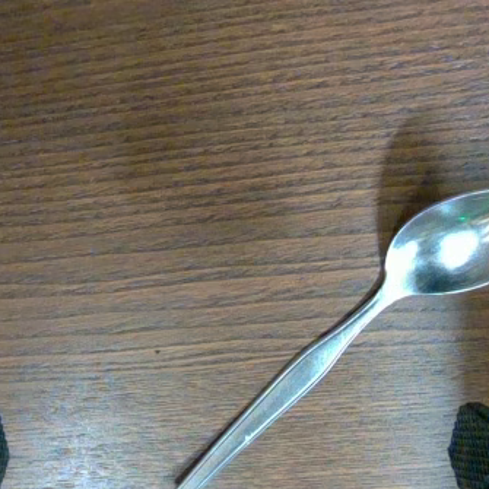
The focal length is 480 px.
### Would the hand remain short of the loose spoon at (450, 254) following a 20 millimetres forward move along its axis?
yes

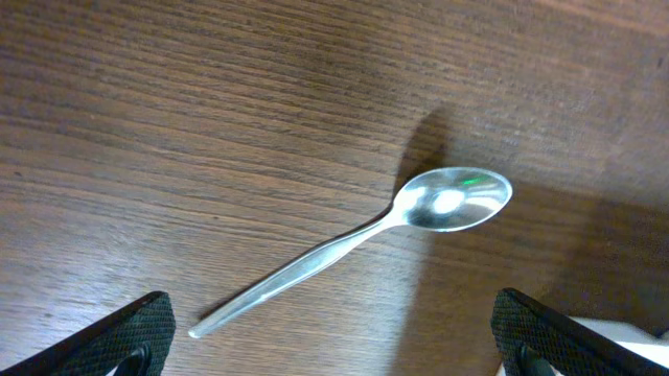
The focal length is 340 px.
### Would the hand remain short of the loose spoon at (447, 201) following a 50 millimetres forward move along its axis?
no

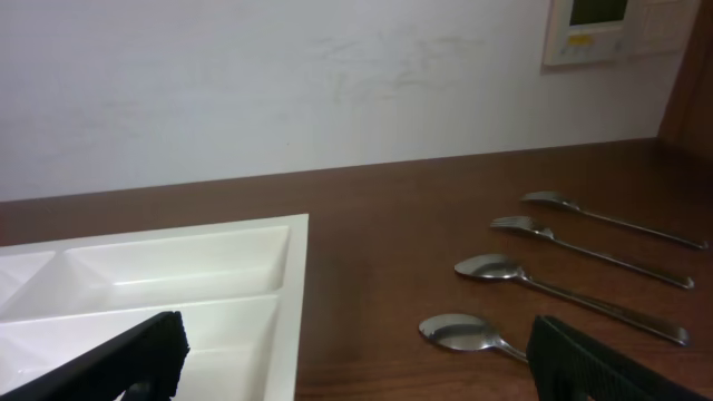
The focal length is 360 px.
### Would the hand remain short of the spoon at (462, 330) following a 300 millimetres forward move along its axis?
no

